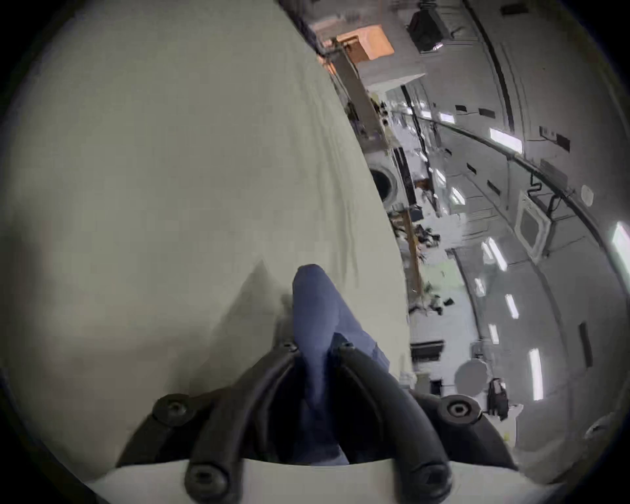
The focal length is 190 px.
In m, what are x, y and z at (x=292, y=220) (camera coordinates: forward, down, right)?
(0.190, -0.034, -0.023)

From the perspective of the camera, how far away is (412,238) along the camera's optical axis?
70.13 inches

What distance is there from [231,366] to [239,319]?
3.2 centimetres

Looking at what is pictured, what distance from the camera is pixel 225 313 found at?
10.5 centimetres

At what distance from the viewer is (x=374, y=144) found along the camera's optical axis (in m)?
1.44

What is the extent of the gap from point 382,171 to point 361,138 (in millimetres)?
450

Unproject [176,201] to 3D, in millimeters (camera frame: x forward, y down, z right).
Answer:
(84, -29, -79)

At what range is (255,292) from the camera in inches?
5.17

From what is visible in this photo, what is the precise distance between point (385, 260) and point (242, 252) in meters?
0.70

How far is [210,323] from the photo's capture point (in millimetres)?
94

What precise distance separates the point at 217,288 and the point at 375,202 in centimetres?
82.0

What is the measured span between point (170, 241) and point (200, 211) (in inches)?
1.10

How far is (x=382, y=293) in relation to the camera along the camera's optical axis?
568 mm

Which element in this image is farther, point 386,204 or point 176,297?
point 386,204

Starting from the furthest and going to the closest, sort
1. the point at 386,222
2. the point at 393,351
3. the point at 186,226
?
the point at 386,222 > the point at 393,351 > the point at 186,226

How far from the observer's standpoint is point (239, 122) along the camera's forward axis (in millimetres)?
132

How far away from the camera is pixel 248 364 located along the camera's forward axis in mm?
110

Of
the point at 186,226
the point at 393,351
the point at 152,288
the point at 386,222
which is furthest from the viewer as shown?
the point at 386,222

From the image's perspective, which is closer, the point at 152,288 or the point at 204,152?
the point at 152,288

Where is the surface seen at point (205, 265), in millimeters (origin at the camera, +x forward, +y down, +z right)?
(98, 8, -65)

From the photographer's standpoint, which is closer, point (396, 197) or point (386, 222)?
point (386, 222)

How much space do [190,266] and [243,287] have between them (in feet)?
0.14

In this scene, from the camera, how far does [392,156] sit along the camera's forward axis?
1300mm
